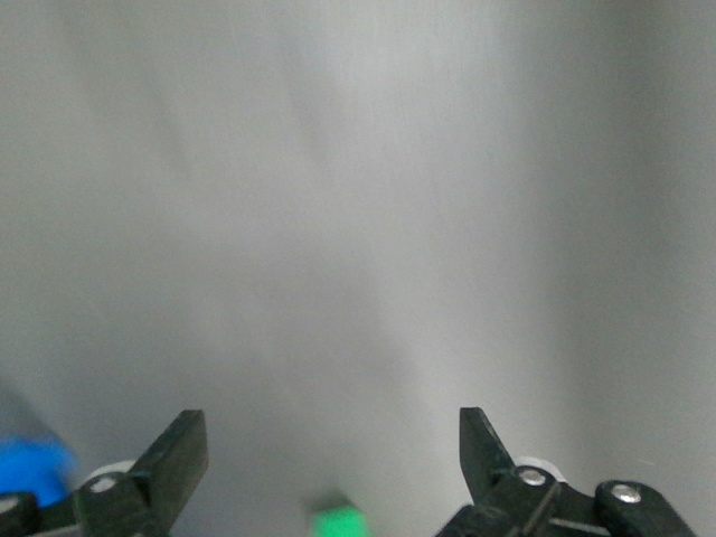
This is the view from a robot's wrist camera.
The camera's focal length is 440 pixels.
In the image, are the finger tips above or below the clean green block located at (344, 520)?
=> In the image, the finger tips are above the clean green block located at (344, 520).
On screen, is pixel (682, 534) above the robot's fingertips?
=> No.
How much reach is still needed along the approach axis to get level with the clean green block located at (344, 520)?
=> Estimated 0.189 meters.
